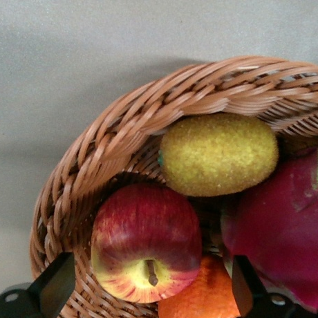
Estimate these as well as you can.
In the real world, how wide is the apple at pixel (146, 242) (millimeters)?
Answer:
64mm
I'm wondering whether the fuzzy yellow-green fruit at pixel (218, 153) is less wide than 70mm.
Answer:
yes
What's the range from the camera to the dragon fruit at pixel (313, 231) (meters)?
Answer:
0.124m
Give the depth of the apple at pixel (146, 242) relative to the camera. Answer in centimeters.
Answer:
14.3cm
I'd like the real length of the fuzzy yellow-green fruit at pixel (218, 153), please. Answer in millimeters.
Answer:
64mm
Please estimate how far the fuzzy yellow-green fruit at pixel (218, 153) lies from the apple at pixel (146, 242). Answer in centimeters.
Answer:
6.0cm
